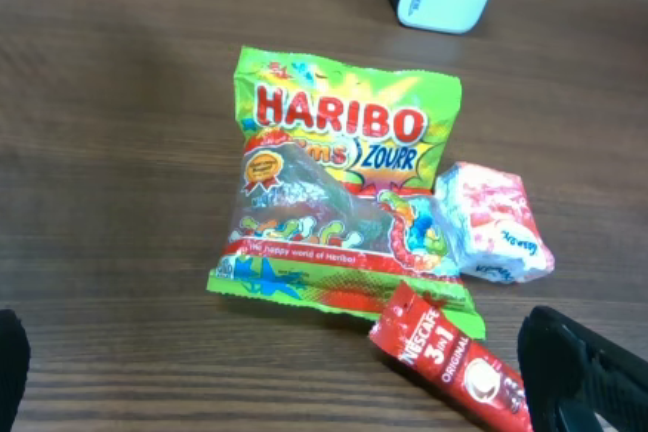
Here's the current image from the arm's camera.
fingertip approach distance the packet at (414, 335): 0.10 m
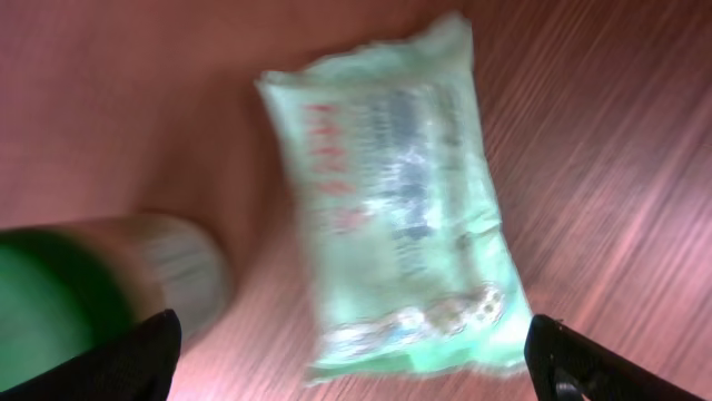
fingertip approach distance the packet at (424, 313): 0.05 m
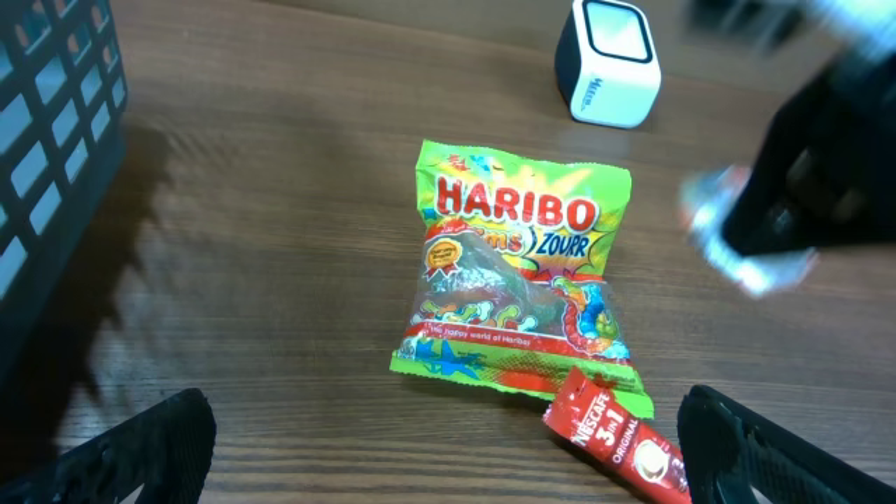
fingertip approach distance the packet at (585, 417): 0.09 m
